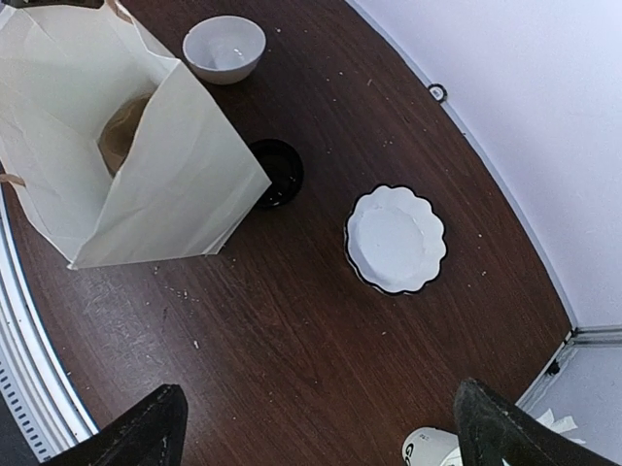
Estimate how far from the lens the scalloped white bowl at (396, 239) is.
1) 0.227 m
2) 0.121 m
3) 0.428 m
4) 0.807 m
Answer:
3) 0.428 m
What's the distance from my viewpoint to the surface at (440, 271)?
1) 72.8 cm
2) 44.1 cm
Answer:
2) 44.1 cm
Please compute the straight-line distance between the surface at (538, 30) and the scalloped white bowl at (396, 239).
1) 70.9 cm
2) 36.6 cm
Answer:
2) 36.6 cm
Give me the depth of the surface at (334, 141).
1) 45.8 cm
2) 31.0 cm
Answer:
1) 45.8 cm
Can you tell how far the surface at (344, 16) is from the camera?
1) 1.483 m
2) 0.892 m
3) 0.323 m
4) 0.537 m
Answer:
4) 0.537 m
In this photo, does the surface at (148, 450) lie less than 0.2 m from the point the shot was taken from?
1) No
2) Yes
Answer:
2) Yes
